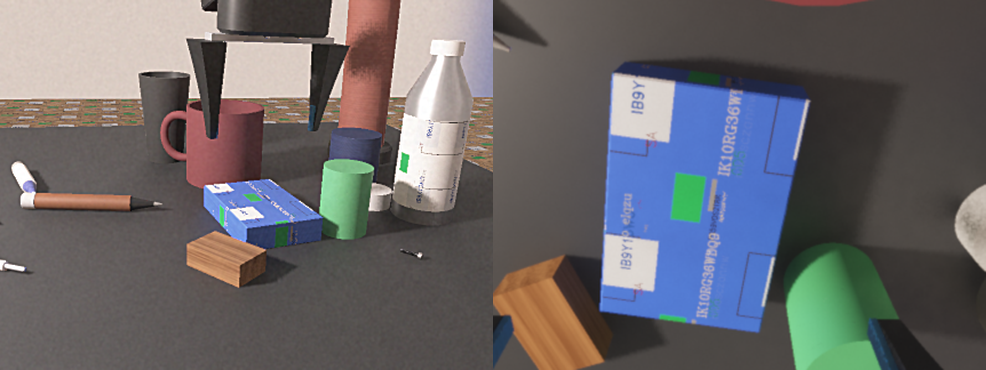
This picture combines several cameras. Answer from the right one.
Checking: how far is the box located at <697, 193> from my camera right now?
191 mm.
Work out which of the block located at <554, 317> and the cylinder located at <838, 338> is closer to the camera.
The cylinder.
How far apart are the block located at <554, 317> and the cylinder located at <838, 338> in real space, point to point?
133 mm.
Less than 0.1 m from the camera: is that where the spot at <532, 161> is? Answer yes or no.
No.
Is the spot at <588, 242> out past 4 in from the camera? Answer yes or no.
Yes.
